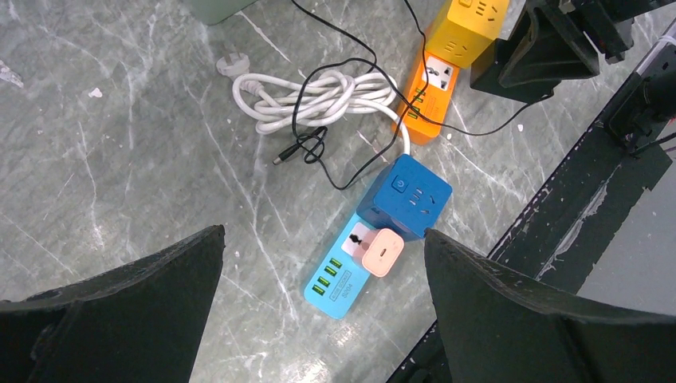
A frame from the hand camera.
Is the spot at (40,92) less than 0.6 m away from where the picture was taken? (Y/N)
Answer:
Y
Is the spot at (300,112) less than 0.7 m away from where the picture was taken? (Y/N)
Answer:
Y
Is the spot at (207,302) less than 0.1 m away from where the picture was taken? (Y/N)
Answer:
N
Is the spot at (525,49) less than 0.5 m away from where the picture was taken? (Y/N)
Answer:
Y
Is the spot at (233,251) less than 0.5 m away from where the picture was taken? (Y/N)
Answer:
Y
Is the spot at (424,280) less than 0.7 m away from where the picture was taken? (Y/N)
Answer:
Y
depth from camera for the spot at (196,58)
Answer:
approx. 0.381 m
